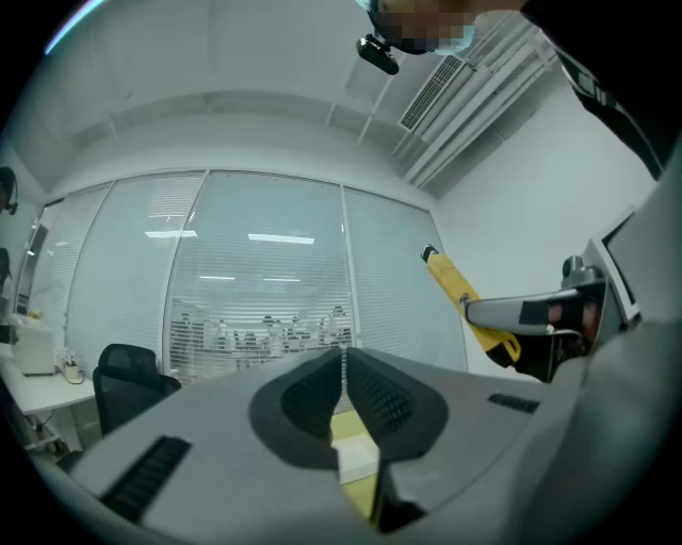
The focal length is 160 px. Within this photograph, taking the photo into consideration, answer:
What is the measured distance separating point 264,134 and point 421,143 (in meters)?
1.777

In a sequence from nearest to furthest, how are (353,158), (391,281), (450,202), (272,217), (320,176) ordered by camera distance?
(272,217), (391,281), (320,176), (353,158), (450,202)

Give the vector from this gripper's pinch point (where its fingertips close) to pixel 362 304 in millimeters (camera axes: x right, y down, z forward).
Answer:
(116, 142, 821)

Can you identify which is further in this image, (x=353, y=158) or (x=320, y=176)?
(x=353, y=158)

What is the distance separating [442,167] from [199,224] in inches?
86.61

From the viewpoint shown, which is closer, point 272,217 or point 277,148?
point 272,217

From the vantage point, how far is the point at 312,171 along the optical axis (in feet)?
3.880

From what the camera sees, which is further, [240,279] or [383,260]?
[383,260]

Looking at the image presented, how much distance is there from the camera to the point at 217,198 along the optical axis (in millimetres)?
850

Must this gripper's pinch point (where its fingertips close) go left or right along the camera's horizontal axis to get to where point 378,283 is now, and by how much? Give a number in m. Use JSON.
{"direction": "right", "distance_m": 0.232}

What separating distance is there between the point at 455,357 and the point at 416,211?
1377 mm

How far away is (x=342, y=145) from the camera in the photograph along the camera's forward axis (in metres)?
1.489

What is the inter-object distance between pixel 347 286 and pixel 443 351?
89.5 cm

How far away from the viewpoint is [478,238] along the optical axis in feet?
4.095

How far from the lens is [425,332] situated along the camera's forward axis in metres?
1.017

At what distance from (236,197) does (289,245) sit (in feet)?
1.692

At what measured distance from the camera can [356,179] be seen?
4.370 ft

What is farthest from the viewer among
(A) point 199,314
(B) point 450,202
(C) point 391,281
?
(B) point 450,202

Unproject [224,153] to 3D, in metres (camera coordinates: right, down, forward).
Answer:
(-0.963, -0.973, 0.964)

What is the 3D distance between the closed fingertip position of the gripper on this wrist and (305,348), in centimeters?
75.9

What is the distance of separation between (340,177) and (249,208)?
79.2 cm

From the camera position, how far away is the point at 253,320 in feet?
2.367

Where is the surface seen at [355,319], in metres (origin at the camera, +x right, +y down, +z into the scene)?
(0.077, 0.272, 0.884)

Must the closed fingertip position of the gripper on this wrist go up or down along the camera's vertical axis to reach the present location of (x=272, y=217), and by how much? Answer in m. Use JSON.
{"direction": "up", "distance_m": 0.397}

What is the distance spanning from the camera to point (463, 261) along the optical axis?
1.375 metres

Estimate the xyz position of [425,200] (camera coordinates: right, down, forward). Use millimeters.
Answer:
(963, -821, 1635)

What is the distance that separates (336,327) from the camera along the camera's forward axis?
848mm
